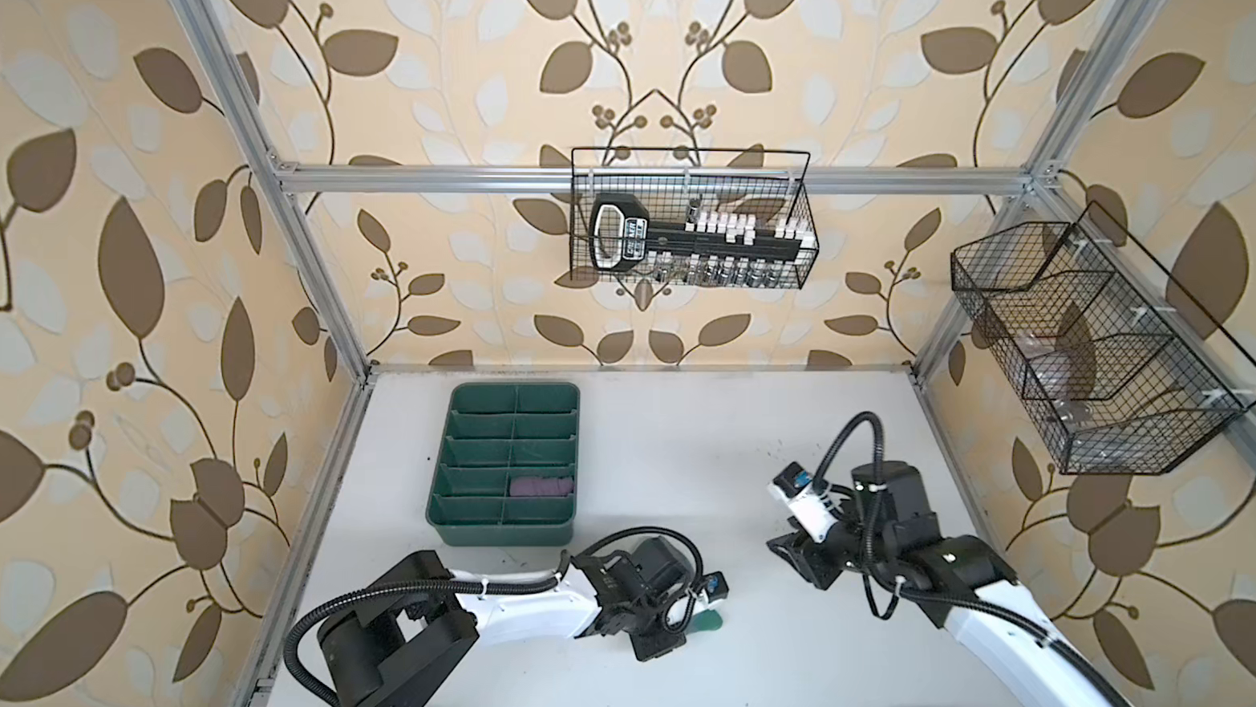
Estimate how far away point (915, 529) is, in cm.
59.5
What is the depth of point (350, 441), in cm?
114.0
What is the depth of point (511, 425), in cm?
105.1
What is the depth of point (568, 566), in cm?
62.5
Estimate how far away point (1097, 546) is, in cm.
84.0
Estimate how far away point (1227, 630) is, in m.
0.66
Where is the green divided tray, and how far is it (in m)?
(505, 476), 0.982 m
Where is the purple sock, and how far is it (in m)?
(524, 485), 0.982 m
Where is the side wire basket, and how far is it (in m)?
(1115, 371), 0.747 m
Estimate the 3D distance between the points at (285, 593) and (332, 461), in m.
0.27
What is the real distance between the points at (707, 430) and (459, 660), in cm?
77.0
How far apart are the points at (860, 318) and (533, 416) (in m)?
0.67
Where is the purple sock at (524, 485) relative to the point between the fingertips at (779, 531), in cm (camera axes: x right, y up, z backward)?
-37.1, 4.5, -18.1
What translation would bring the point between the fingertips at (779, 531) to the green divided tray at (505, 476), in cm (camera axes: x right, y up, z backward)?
-40.2, 6.1, -18.1
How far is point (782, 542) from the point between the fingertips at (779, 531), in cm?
8.3
